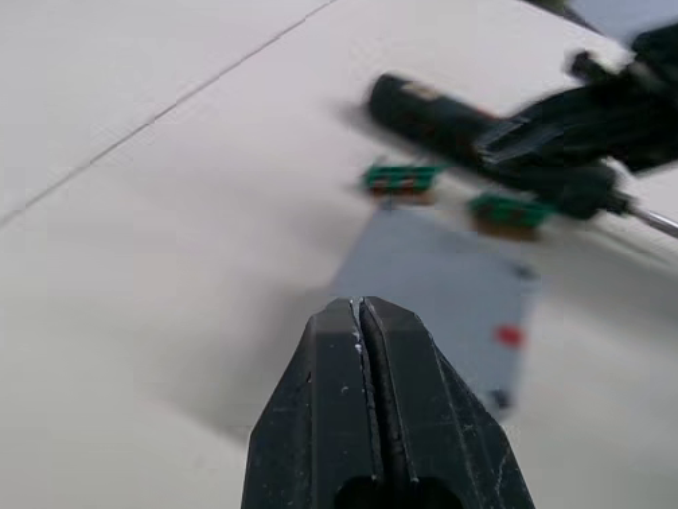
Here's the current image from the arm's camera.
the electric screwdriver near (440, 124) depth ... 34 cm
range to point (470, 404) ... 7 cm
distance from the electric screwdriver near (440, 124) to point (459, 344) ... 19 cm
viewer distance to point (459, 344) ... 19 cm
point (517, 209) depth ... 31 cm
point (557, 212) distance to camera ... 34 cm
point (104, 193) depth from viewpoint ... 27 cm
